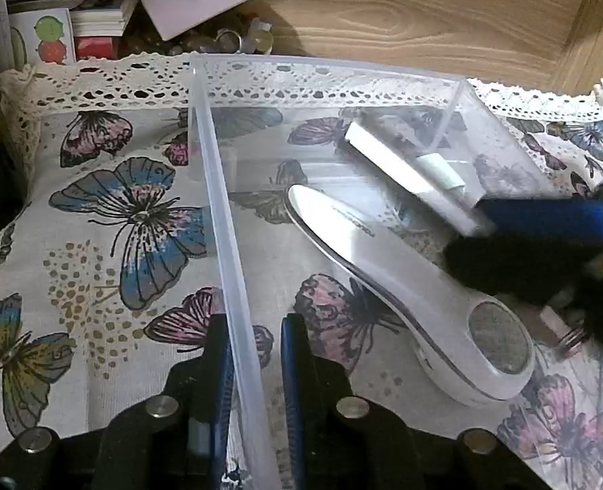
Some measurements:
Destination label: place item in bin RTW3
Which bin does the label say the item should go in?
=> RTW3
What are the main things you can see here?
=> Clear plastic box, white handheld device, patterned cloth, black grippers
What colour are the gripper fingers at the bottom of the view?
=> Black
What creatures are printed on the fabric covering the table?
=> Butterflies
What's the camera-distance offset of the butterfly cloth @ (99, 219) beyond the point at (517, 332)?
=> 38 millimetres
